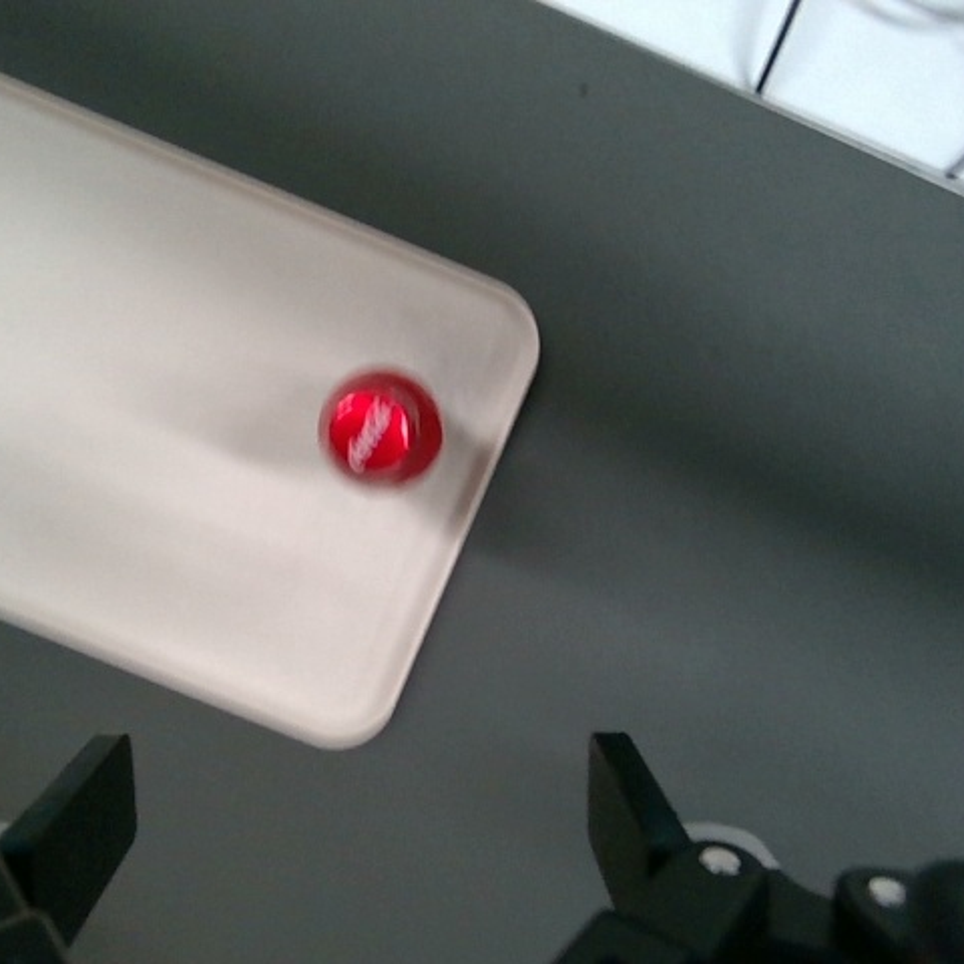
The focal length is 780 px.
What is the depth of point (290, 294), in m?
0.420
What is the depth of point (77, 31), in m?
0.408
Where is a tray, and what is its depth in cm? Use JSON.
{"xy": [53, 384], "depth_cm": 42.2}
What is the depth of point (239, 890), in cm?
44.9
